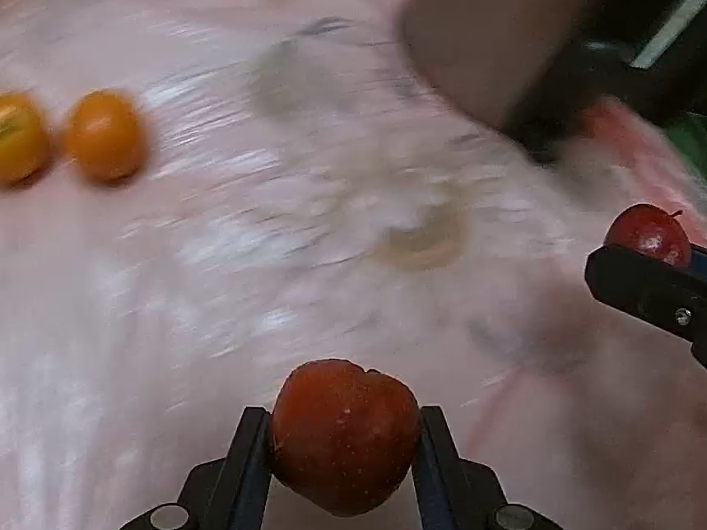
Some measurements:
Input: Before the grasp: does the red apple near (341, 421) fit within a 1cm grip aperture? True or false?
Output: False.
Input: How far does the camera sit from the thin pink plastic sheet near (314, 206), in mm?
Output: Approx. 204mm.
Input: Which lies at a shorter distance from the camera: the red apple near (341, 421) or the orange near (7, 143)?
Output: The red apple.
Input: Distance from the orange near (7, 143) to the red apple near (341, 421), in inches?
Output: Approx. 6.7in.
